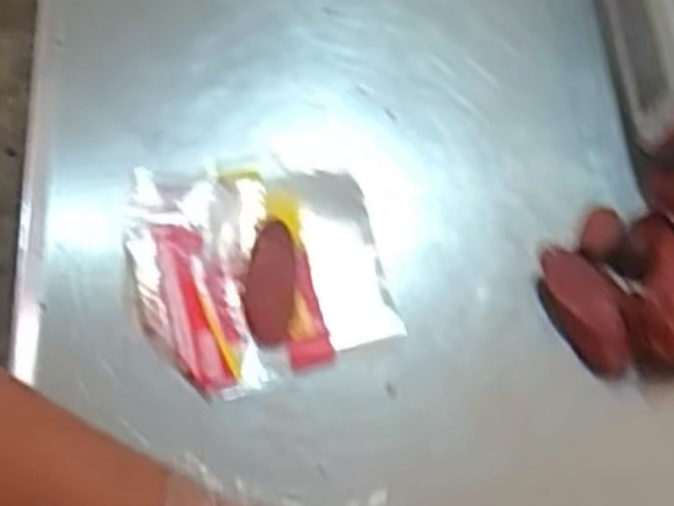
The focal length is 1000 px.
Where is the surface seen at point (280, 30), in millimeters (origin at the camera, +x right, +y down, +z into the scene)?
(-48, -192, 858)

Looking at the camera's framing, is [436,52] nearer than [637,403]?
No

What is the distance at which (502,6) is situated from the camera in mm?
878

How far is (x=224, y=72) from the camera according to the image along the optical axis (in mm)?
838

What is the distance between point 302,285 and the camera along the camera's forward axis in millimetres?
739

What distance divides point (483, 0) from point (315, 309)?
0.332m

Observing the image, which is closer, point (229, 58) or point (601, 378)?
point (601, 378)

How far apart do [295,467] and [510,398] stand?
16.2 centimetres

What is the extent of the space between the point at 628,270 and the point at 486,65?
0.219 metres

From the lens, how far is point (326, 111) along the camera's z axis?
826 mm

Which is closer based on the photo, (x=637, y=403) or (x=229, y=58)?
(x=637, y=403)

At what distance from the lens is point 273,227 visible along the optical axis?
76.2 centimetres

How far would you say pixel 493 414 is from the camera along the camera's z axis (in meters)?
0.716

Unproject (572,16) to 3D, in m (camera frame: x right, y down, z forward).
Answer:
(0.209, -0.209, 0.887)

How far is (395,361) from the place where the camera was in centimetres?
72.7

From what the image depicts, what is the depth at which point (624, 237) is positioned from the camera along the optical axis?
76.0 cm

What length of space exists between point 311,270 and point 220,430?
134mm

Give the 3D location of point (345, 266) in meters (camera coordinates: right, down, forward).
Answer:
(0.006, 0.010, 0.742)

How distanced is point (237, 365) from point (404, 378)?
12.2 centimetres

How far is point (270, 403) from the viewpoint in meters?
0.713

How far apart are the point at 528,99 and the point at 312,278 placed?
253mm
